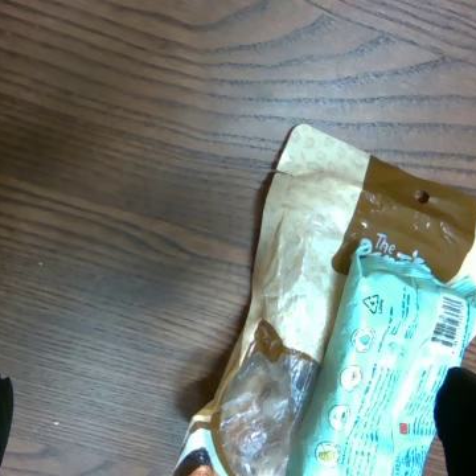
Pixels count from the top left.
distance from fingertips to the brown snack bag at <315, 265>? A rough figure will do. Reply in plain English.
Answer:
Straight-line range from the fingertips to the brown snack bag at <315, 265>: 0.13 m.
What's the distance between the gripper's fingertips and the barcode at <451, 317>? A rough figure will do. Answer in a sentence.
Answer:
From the end effector fingertips to the barcode at <451, 317> it is 0.17 m.
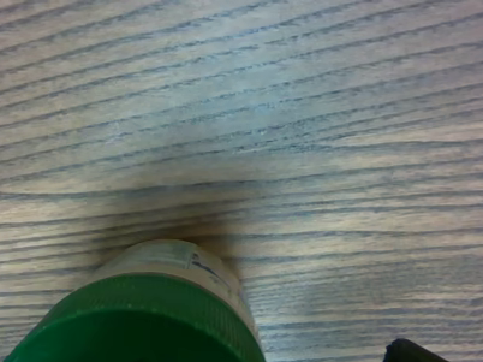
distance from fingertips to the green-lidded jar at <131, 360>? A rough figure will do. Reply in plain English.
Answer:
Straight-line range from the fingertips to the green-lidded jar at <131, 360>: 0.03 m.
